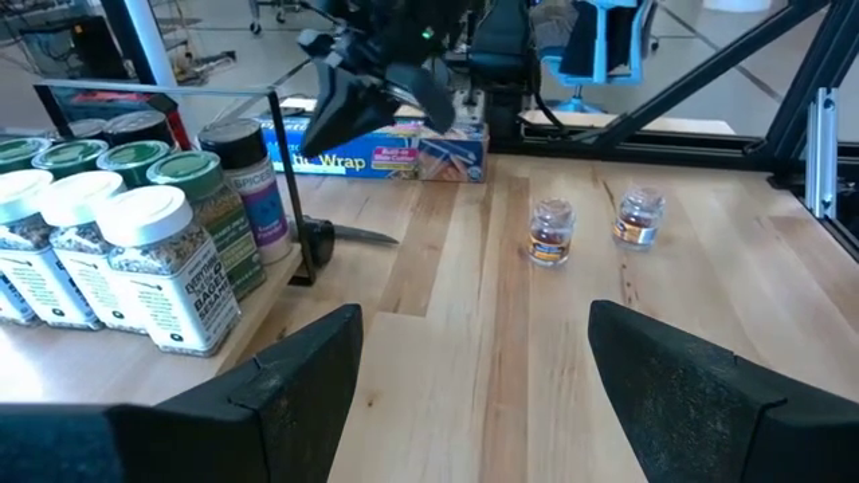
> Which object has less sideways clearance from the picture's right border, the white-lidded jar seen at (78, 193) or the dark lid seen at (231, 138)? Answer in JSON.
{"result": "the dark lid"}
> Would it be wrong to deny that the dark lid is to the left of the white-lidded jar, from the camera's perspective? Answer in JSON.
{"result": "no"}
